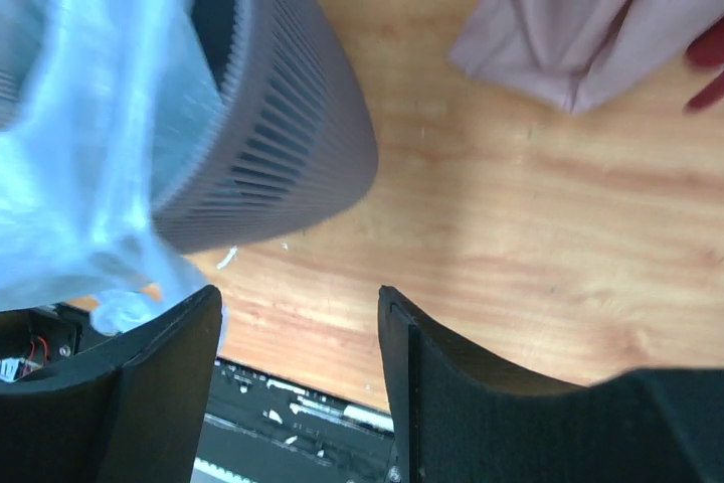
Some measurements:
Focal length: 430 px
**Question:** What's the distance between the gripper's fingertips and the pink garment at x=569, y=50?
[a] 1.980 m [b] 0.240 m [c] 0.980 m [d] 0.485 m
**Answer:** b

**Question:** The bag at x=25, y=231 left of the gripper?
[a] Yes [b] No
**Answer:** a

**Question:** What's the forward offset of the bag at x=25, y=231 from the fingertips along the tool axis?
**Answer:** 0.018 m

